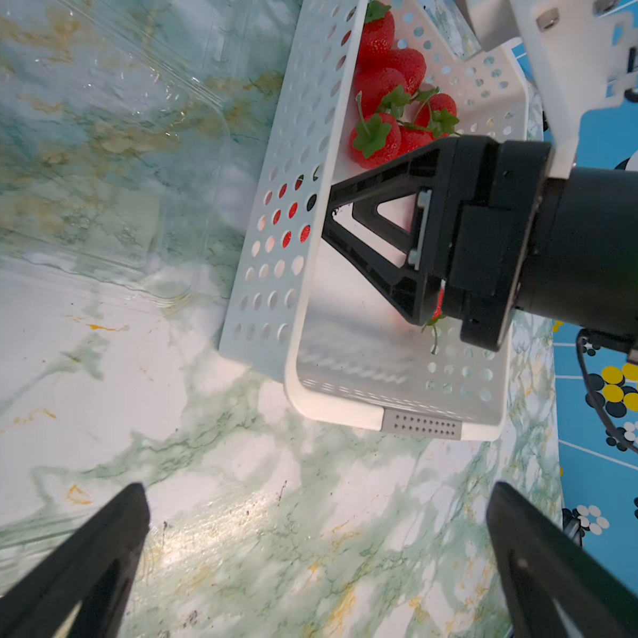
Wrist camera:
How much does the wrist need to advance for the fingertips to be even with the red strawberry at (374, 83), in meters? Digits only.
0.25
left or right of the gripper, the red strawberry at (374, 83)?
right
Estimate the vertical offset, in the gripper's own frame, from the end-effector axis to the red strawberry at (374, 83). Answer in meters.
0.10 up
